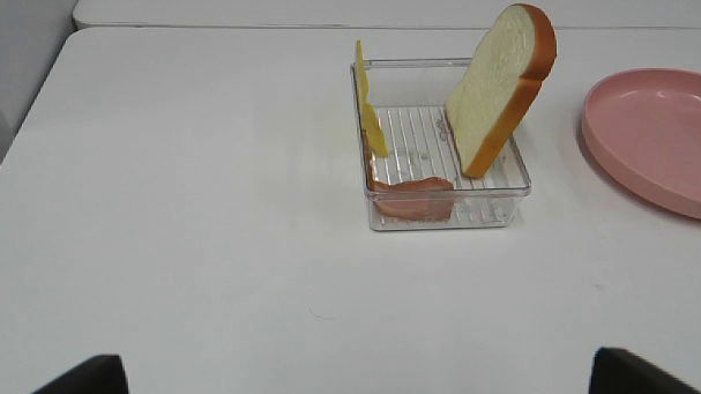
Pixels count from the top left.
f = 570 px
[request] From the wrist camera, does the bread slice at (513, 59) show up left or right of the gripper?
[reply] It's right for the bread slice at (513, 59).
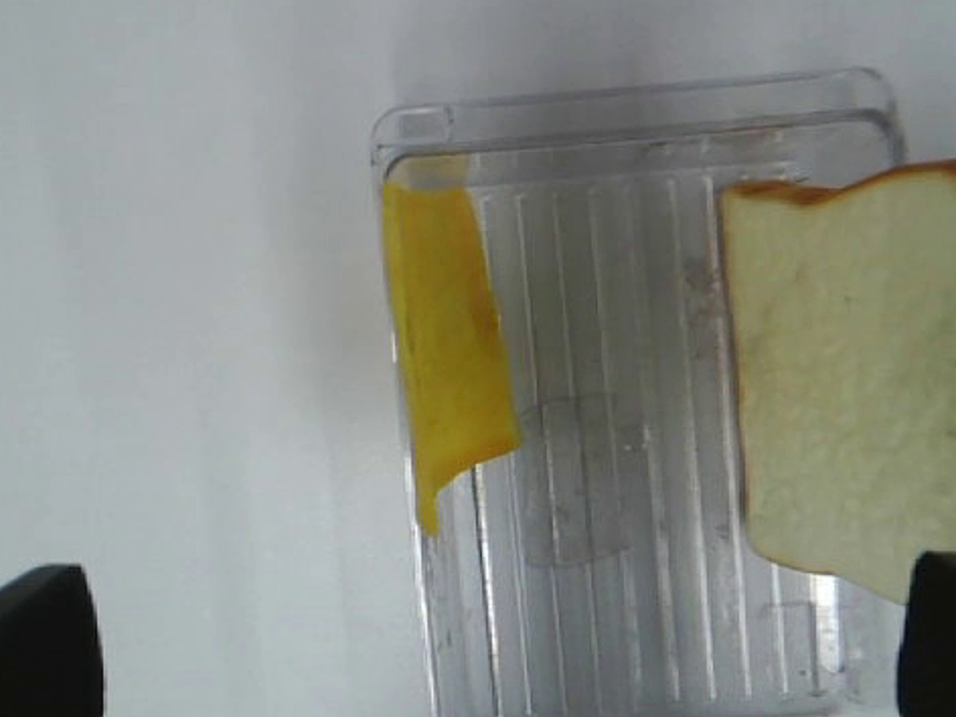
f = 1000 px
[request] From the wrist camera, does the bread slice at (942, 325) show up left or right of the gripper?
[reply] It's right for the bread slice at (942, 325).
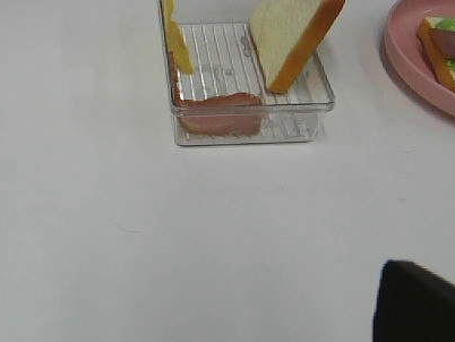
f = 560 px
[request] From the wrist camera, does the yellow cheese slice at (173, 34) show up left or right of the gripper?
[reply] It's right for the yellow cheese slice at (173, 34).
